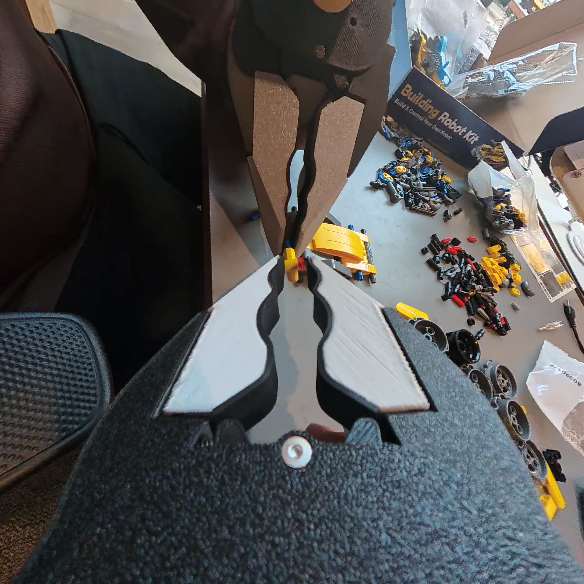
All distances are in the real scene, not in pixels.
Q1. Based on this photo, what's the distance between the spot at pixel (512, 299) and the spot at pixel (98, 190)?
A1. Best guess: 0.490 m.

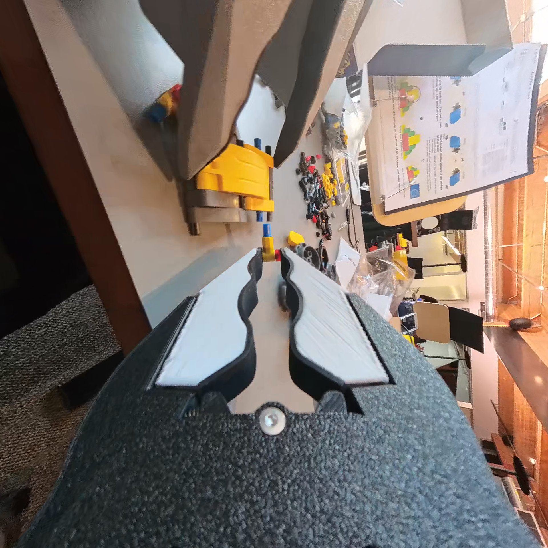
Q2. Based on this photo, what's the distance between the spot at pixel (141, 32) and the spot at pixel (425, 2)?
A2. Best guess: 0.609 m.

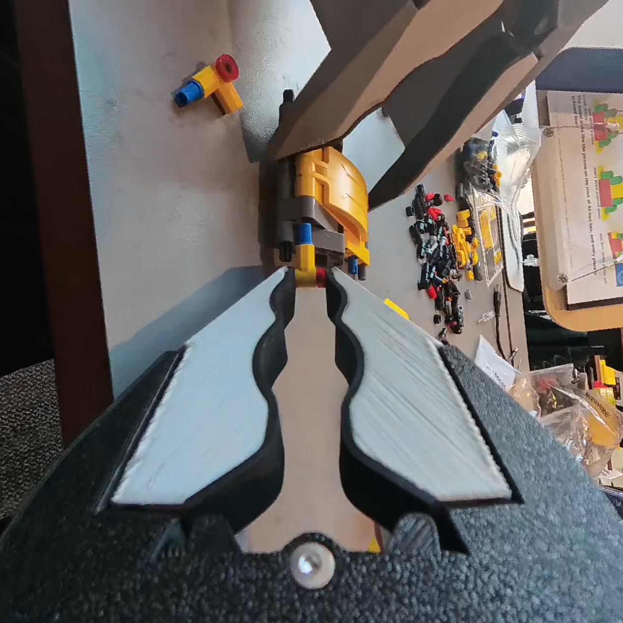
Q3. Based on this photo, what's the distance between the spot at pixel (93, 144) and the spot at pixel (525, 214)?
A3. Best guess: 0.809 m.

